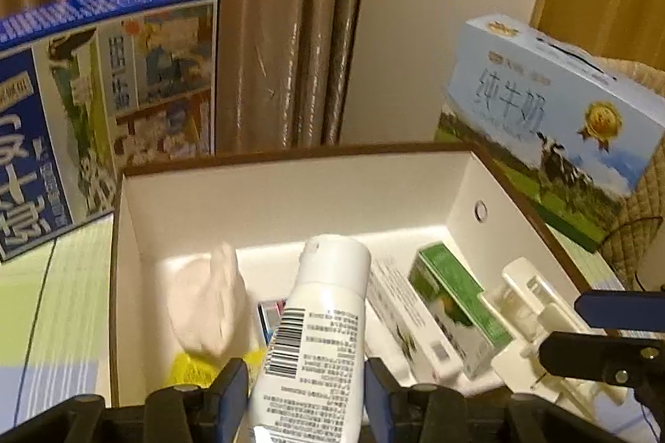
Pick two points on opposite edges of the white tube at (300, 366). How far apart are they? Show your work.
Real size ≈ 3.3 cm
Edges: (265, 357), (362, 382)
Size in the image = √((362 − 265)² + (382 − 357)²) = 100 px
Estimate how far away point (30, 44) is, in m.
0.290
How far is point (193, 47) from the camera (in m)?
0.403
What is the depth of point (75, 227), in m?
0.445
